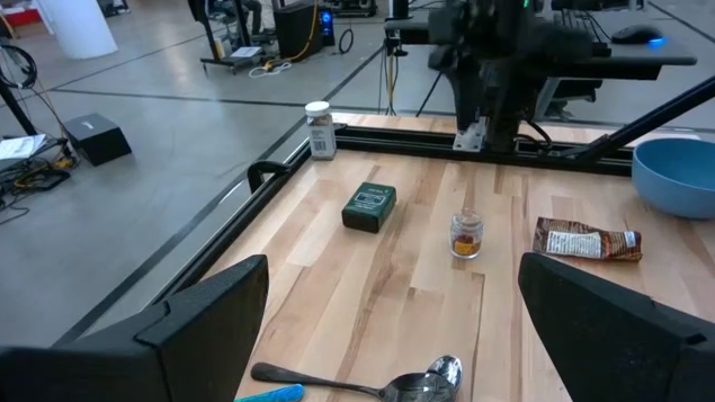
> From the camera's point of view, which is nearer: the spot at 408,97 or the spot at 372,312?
The nearer to the camera, of the spot at 408,97 and the spot at 372,312, is the spot at 372,312.
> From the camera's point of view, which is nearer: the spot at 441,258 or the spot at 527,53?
The nearer to the camera, of the spot at 441,258 and the spot at 527,53, is the spot at 527,53.
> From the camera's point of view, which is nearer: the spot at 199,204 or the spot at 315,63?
The nearer to the camera, of the spot at 199,204 and the spot at 315,63, is the spot at 199,204.
